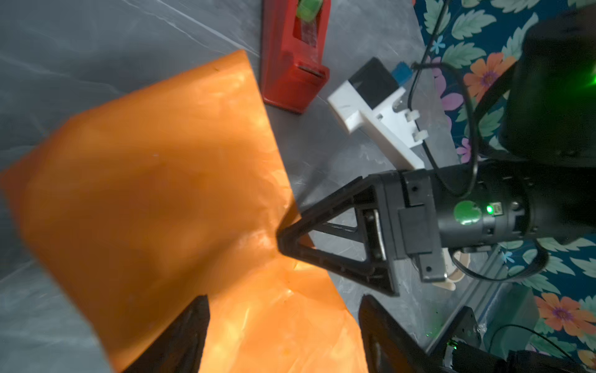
<question>For this image, determine the depth of the point at x=81, y=81. Report lengths in inches. Tell me briefly.</question>
<answer>The depth is 6.7 inches.</answer>
<question>How far off is the point at x=494, y=31 from whoever took this picture in inches? Tell me briefly.</question>
<answer>Close to 16.1 inches.</answer>
<question>Could you check if the point at x=81, y=39 is closer to the camera than 5 inches? Return a boolean.</question>
<answer>false</answer>
<question>Tell me the distance between the camera and the point at x=267, y=302. Report lengths in inches. Tell me briefly.</question>
<answer>6.0 inches from the camera.</answer>
<question>What's the camera's distance to the point at x=375, y=114 in inches? Tell me briefly.</question>
<answer>Its depth is about 6.1 inches.</answer>
<question>The point at x=340, y=89 is it farther from camera than the point at x=463, y=123? Return a boolean.</question>
<answer>false</answer>
<question>How far is it from the point at x=375, y=114 over to the point at x=340, y=89 in inches? Tell me briefly.</question>
<answer>Best guess: 1.3 inches.</answer>
